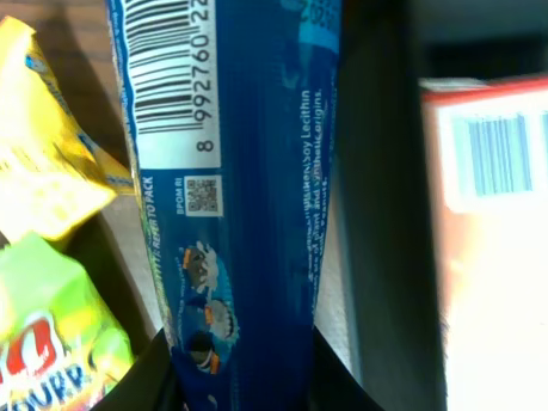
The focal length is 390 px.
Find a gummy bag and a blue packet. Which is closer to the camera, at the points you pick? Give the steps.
Gummy bag: at (17, 347), depth ≈ 14.1 cm
Blue packet: at (225, 44), depth ≈ 5.4 cm
Comparison: 5.4 < 14.1
Closer: blue packet
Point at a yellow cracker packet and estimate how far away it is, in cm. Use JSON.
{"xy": [4, 141], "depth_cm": 12.4}
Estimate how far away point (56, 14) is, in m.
0.154
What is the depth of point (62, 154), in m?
0.128
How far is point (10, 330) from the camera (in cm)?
14.2
